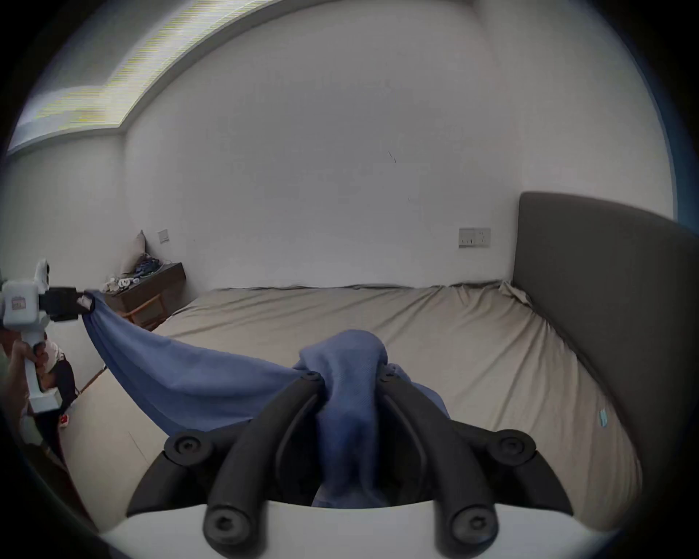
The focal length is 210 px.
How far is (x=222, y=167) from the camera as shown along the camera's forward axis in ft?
3.164

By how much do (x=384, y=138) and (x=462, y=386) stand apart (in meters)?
1.003

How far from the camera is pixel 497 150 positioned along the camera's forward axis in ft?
2.300

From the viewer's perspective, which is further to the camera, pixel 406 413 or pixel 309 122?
pixel 309 122

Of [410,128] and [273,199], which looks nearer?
[410,128]

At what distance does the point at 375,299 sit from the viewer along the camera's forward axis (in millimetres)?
963

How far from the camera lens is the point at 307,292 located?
3.674 ft

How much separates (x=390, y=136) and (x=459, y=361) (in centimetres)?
94.8

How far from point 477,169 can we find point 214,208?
1.489 metres

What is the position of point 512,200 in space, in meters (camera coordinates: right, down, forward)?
(0.814, -0.399, 0.779)

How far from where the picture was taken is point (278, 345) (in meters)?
0.703

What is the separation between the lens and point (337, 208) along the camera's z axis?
97.2 cm

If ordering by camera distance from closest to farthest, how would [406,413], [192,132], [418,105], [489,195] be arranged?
[406,413] → [418,105] → [489,195] → [192,132]

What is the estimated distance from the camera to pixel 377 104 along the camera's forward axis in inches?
28.98

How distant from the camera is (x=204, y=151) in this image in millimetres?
937

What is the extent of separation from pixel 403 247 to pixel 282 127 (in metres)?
0.885

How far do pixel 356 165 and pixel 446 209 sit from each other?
18.59 inches

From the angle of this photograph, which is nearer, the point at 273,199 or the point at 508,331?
the point at 508,331

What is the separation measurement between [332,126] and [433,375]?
1088 millimetres

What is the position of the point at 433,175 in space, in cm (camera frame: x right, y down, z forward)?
(38.7, -48.2, 83.0)

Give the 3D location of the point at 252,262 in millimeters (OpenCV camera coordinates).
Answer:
(-588, -108, 1173)

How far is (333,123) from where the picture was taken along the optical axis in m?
0.806

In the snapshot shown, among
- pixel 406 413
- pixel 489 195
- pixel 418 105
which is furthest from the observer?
pixel 489 195
